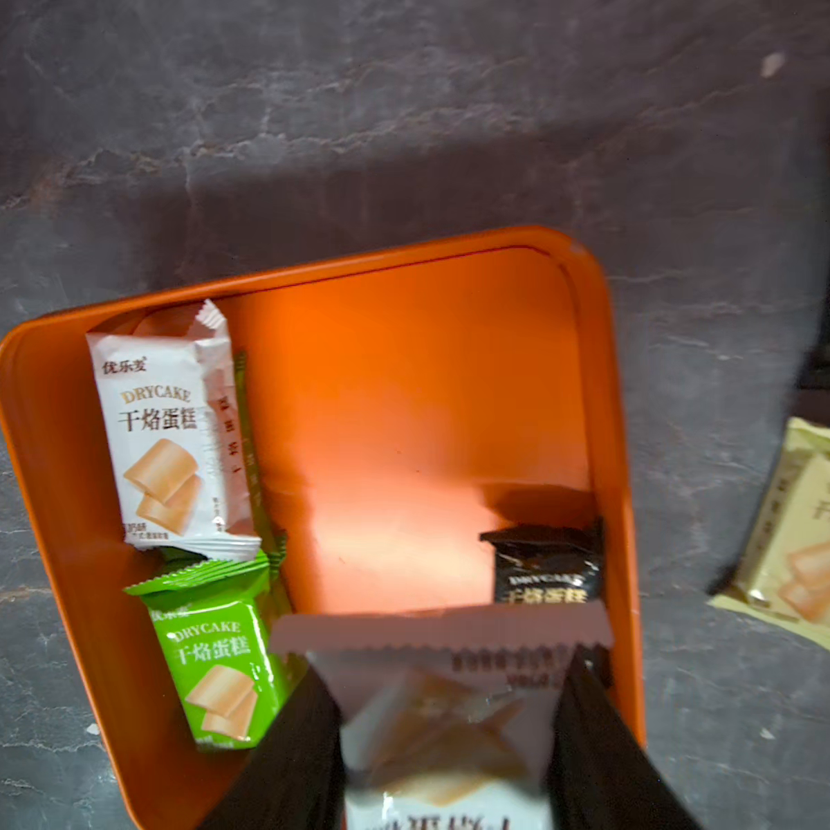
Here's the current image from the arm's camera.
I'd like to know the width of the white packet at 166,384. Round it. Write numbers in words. Five centimetres.
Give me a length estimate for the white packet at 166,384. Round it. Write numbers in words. Eight centimetres.
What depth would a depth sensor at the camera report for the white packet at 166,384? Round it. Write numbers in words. Sixteen centimetres.
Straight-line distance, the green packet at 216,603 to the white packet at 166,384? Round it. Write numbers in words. Eight centimetres.
